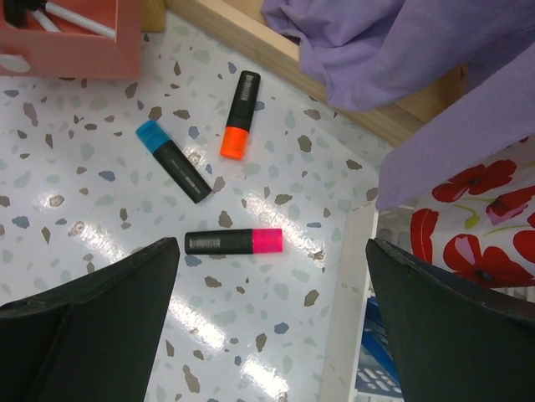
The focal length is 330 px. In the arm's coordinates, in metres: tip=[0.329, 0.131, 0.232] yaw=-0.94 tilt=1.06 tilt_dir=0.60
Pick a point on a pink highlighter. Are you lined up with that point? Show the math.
Pink highlighter: at (238, 240)
Spot straight below the gripper: (261, 258)
Error right in the image ≈ -0.025 m
Error up in the image ≈ 0.018 m
Image right, in the arm's axes = (cos(yaw), sin(yaw)) = (cos(-0.94), sin(-0.94)) = (0.590, -0.808)
Image up, in the arm's axes = (-sin(yaw), cos(yaw)) = (0.808, 0.590)
Move = error right · image right + error up · image up = -0.025 · (0.590, -0.808) + 0.018 · (0.808, 0.590) = (0.000, 0.031) m
Target = tip + move = (0.329, 0.131) + (0.000, 0.031) = (0.329, 0.162) m
Length of the move = √(0.000² + 0.031²) = 0.031 m
Lined up (within 0.02 m)? 0.031 ≥ 0.02, so no
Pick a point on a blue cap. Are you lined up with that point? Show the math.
Blue cap: at (151, 134)
Spot straight below the gripper: (261, 258)
Error right in the image ≈ -0.123 m
Error up in the image ≈ 0.133 m
Image right, in the arm's axes = (cos(yaw), sin(yaw)) = (cos(-0.94), sin(-0.94)) = (0.590, -0.808)
Image up, in the arm's axes = (-sin(yaw), cos(yaw)) = (0.808, 0.590)
Move = error right · image right + error up · image up = -0.123 · (0.590, -0.808) + 0.133 · (0.808, 0.590) = (0.035, 0.178) m
Target = tip + move = (0.329, 0.131) + (0.035, 0.178) = (0.364, 0.309) m
Length of the move = √(0.035² + 0.178²) = 0.181 m
Lined up (within 0.02 m)? 0.181 ≥ 0.02, so no
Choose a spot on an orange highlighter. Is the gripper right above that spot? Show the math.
Orange highlighter: at (242, 109)
Spot straight below the gripper: (261, 258)
Error right in the image ≈ -0.024 m
Error up in the image ≈ 0.165 m
Image right, in the arm's axes = (cos(yaw), sin(yaw)) = (cos(-0.94), sin(-0.94)) = (0.590, -0.808)
Image up, in the arm's axes = (-sin(yaw), cos(yaw)) = (0.808, 0.590)
Move = error right · image right + error up · image up = -0.024 · (0.590, -0.808) + 0.165 · (0.808, 0.590) = (0.119, 0.117) m
Target = tip + move = (0.329, 0.131) + (0.119, 0.117) = (0.448, 0.248) m
Length of the move = √(0.119² + 0.117²) = 0.167 m
Lined up (within 0.02 m)? 0.167 ≥ 0.02, so no
